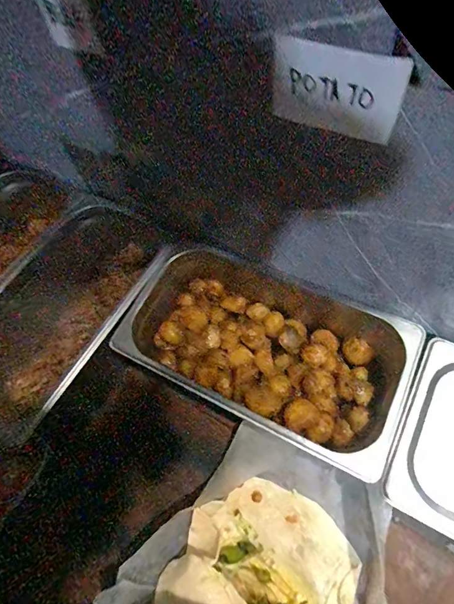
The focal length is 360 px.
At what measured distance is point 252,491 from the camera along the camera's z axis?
429 millimetres

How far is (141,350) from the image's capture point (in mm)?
452

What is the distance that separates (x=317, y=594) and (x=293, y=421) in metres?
0.173

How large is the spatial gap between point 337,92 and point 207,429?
0.391m

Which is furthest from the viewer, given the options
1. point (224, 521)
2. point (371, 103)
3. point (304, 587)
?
point (224, 521)

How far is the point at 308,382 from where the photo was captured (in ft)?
1.441

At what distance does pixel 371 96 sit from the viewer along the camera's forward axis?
232 millimetres

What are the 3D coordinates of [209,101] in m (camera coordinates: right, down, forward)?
(-0.016, -0.194, 0.354)

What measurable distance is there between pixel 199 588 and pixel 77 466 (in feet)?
0.673

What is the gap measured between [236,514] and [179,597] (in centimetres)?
9.5

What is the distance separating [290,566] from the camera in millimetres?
388

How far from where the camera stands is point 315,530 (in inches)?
15.98

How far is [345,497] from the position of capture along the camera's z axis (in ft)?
1.370

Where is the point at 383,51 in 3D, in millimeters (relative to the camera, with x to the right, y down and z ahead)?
(91, -145, 209)

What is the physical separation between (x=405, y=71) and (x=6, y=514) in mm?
562

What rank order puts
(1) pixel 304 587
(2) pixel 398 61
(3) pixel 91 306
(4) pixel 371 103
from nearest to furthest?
1. (2) pixel 398 61
2. (4) pixel 371 103
3. (1) pixel 304 587
4. (3) pixel 91 306

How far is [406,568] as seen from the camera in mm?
394

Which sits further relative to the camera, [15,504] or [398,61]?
[15,504]

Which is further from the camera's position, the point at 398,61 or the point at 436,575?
the point at 436,575

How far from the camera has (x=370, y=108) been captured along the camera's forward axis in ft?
0.784

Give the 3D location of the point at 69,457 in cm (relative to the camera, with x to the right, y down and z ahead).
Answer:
(-19.6, 19.5, 46.1)

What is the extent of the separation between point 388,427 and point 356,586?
0.570 feet
